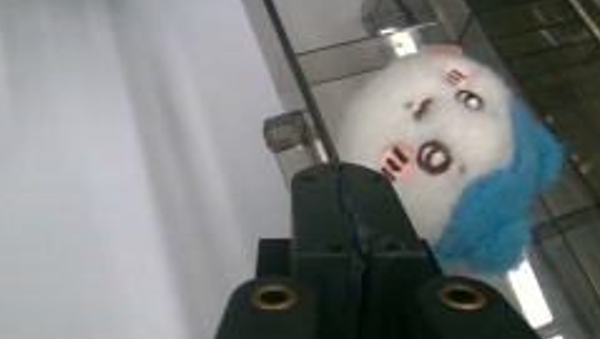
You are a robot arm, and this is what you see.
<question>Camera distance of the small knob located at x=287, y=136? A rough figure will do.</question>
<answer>That's 153 mm.</answer>
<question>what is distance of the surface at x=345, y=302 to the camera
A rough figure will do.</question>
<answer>78 mm or so.</answer>
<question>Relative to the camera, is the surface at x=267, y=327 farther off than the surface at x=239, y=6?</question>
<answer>no</answer>
